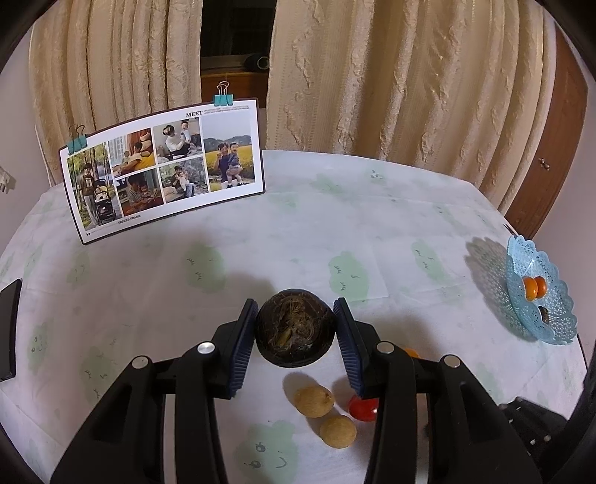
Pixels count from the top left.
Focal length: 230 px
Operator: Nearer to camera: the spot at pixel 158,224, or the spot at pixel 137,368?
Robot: the spot at pixel 137,368
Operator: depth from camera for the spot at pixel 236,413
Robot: 133 millimeters.
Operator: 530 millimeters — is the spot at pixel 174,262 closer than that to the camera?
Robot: Yes
